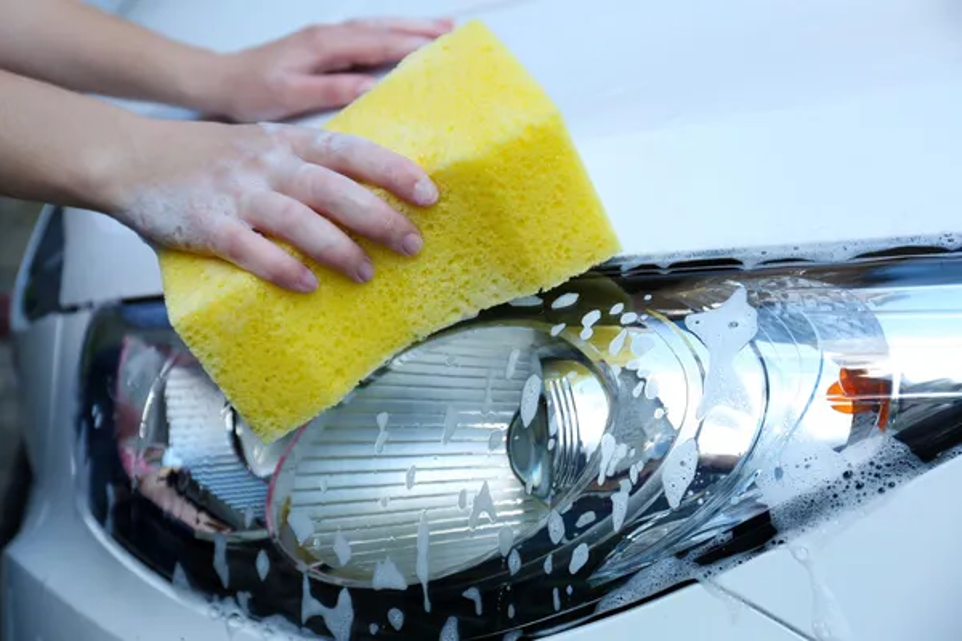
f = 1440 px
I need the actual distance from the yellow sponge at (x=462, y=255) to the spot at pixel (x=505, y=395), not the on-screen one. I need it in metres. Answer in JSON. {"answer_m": 0.076}
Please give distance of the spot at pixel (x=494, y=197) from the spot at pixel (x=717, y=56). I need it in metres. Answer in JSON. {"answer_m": 0.143}
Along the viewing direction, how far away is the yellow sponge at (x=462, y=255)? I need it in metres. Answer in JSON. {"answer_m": 0.719}
